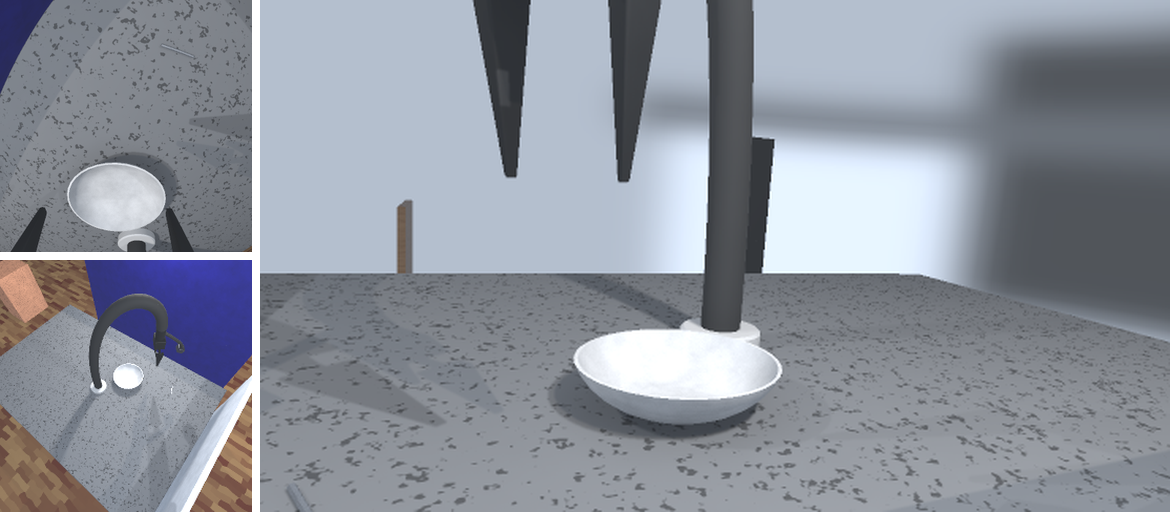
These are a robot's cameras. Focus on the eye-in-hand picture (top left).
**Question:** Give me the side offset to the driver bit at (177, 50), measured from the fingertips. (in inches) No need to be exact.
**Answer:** Something like 3 inches to the right.

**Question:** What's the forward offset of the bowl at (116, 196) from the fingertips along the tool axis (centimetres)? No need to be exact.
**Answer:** 18 centimetres from the fingertips.

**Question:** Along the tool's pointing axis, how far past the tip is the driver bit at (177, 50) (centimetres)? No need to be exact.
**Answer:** Around 17 centimetres to go.

